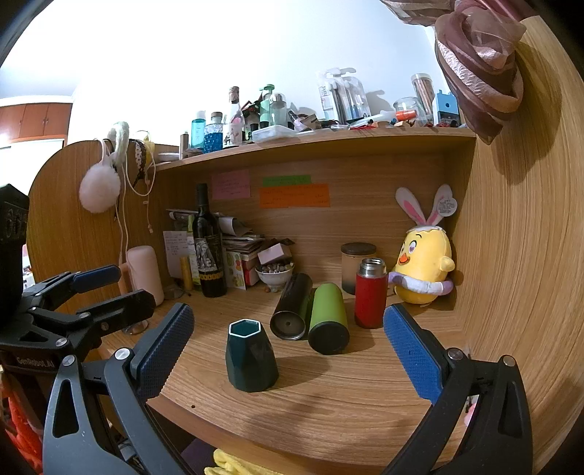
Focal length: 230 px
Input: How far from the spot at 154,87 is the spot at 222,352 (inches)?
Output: 45.1
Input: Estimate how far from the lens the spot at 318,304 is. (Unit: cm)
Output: 39.9
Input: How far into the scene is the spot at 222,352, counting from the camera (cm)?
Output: 34.7
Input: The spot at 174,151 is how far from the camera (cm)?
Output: 61.7
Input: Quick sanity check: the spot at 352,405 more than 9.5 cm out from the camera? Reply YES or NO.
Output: YES
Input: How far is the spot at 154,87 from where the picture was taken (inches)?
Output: 29.1
